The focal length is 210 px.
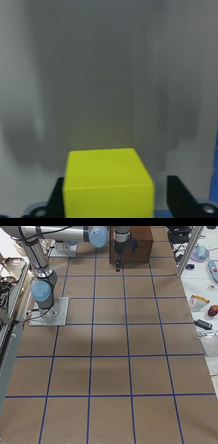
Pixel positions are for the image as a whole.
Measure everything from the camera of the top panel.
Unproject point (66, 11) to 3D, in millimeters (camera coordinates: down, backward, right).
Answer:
(-65, -139, -28)

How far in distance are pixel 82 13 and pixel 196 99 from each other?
10.3 centimetres

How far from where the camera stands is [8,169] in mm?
158

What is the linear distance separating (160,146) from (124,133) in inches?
1.21

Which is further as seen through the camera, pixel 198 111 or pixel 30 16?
pixel 198 111

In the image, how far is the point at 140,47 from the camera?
0.149 meters

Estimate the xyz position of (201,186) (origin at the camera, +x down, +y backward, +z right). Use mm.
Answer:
(65, -179, 78)

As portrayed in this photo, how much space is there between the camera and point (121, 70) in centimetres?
15.1

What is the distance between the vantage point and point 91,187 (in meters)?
0.111

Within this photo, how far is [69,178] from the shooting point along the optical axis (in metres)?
0.119

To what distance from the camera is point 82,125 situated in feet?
0.514

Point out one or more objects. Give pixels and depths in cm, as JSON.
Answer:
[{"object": "yellow block", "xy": [108, 181], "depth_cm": 11.6}]

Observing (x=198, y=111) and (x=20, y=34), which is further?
(x=198, y=111)

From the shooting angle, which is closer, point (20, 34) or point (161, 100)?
point (20, 34)

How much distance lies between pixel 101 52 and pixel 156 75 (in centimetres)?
4.3

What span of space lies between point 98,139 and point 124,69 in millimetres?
56

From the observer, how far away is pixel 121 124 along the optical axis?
0.524 feet

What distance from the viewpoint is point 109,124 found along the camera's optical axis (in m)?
0.159
